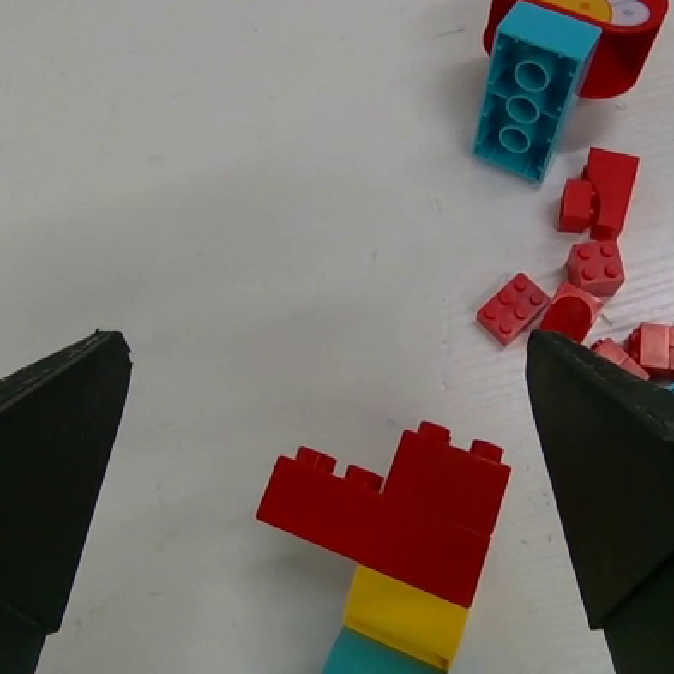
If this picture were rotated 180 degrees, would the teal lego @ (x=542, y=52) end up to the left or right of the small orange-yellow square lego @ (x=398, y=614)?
left
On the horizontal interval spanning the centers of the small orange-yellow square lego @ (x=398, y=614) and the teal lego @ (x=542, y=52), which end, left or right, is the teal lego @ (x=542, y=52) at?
right
